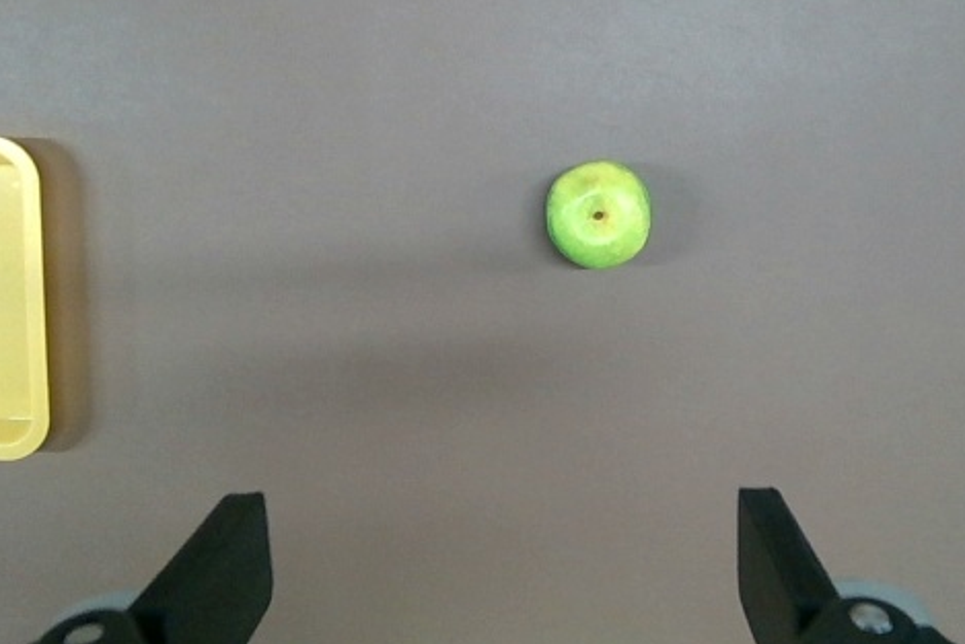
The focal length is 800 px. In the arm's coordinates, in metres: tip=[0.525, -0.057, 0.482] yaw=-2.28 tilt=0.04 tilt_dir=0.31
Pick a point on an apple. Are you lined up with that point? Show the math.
Apple: at (599, 206)
Spot straight below the gripper: (557, 242)
Gap right in the picture ~ 0.030 m
Gap up in the picture ~ 0.026 m
Picture right, in the arm's axes = (cos(yaw), sin(yaw)) = (cos(-2.28), sin(-2.28)) = (-0.651, -0.759)
Picture up, in the arm's axes = (-sin(yaw), cos(yaw)) = (0.759, -0.651)
Move = gap right * picture right + gap up * picture up = 0.030 * (-0.651, -0.759) + 0.026 * (0.759, -0.651) = (0.000, -0.040) m
Goal = tip + move = (0.525, -0.057) + (0.000, -0.040) = (0.525, -0.097) m
Length of the move = sqrt(0.000**2 + (-0.040)**2) = 0.040 m
Lined up (within 0.02 m)? 0.040 >= 0.02, so no
